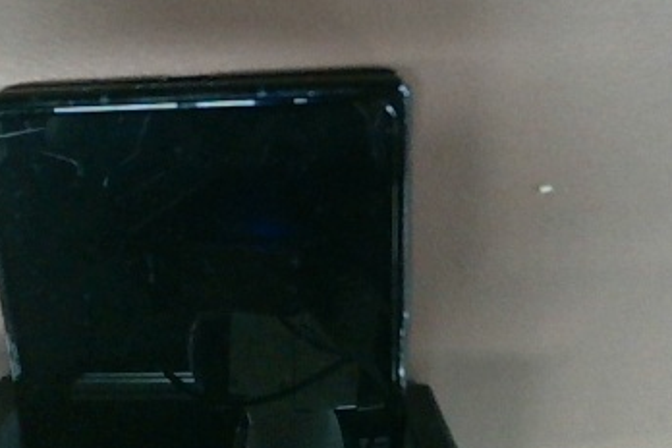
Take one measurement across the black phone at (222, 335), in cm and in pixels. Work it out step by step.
True span ≈ 7.0 cm
Edges: (8, 335), (404, 335)
Apparent span = 404 − 8 = 396 px
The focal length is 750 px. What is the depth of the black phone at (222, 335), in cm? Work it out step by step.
Distance from the camera = focal length × true span ÷ apparent span = 750 × 7.0 ÷ 396 = 13.3 cm
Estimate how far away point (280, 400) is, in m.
0.134
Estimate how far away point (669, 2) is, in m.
0.126
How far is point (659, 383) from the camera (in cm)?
15.2
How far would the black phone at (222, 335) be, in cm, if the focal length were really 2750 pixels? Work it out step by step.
Distance from the camera = focal length × true span ÷ apparent span = 2750 × 7.0 ÷ 396 = 48.6 cm
